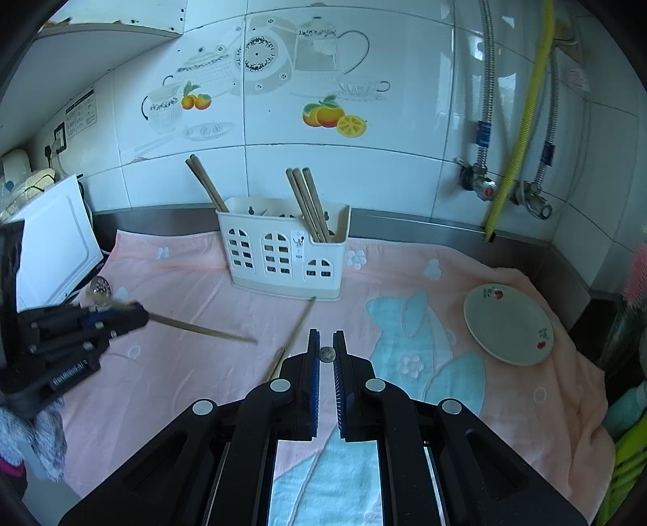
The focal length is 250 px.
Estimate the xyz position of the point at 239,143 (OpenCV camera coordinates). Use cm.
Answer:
(-14.2, -22.5, 36.3)

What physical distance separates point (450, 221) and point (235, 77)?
450 millimetres

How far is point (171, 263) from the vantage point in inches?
17.48

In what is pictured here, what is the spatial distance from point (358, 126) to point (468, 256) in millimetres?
304

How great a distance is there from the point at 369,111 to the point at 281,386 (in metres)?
0.383

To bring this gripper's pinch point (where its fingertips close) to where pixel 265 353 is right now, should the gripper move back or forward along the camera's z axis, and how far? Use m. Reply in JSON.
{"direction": "forward", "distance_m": 0.188}

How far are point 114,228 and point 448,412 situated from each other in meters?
0.726

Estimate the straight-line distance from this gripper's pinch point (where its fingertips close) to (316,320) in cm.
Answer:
24.2

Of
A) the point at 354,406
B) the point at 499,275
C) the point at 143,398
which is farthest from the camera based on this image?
the point at 499,275

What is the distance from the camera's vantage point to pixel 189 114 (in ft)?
1.078

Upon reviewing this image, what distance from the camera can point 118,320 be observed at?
141 mm

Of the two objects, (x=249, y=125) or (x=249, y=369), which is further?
(x=249, y=125)

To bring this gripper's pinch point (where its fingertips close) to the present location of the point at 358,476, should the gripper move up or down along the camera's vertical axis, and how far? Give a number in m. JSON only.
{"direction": "down", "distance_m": 0.170}

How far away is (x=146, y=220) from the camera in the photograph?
1.464 ft

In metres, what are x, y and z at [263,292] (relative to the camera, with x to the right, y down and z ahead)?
(-0.099, 0.028, 0.408)

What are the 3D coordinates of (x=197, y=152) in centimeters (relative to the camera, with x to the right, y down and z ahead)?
(-22.9, -22.6, 37.5)

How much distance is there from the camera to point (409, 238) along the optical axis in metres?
0.413

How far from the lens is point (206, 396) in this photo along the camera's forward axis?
0.256 metres

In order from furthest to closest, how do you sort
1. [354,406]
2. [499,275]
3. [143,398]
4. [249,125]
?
[499,275], [249,125], [143,398], [354,406]

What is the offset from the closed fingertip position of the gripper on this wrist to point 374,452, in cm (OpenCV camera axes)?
(5.5, 15.3, 8.5)

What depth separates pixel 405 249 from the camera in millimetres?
415

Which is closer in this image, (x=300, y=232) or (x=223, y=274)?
(x=300, y=232)

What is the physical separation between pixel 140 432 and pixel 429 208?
555 millimetres

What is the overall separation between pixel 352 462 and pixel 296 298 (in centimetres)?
26.2

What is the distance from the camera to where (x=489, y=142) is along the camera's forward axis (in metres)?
0.278

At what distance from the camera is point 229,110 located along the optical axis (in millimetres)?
327
